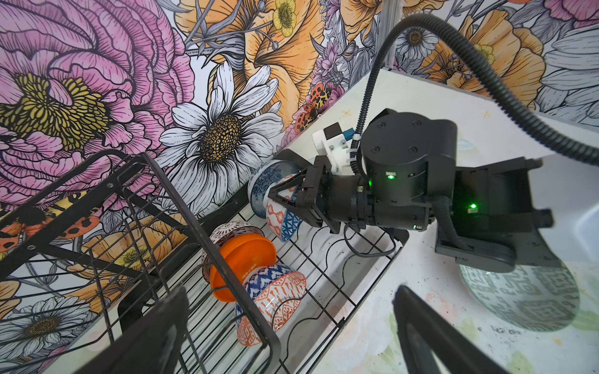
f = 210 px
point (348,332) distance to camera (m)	0.322
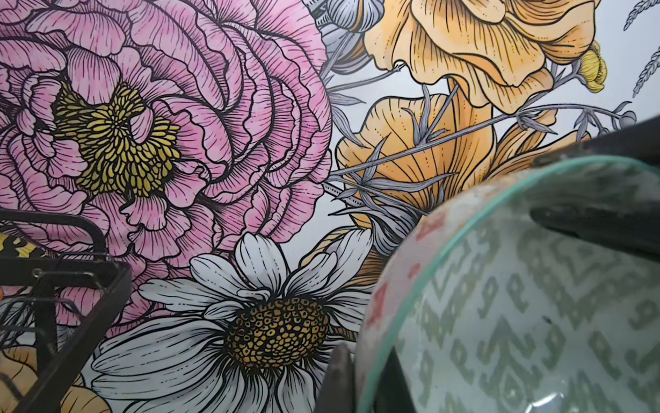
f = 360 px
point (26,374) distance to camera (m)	0.387
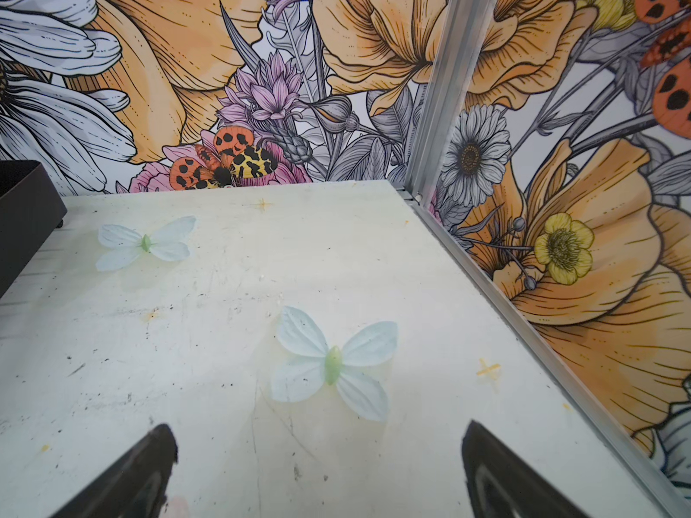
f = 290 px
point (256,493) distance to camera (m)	0.155
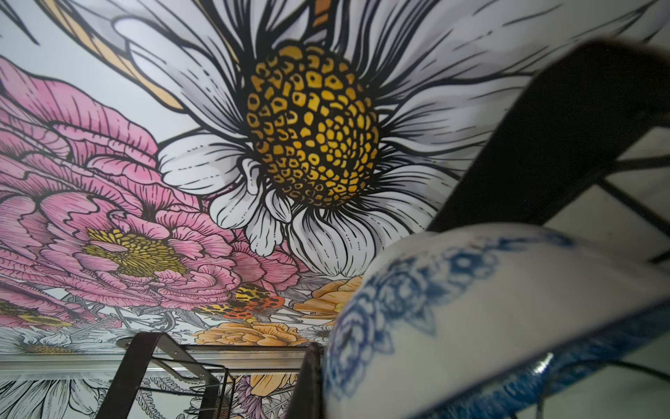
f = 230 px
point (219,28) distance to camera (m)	0.099
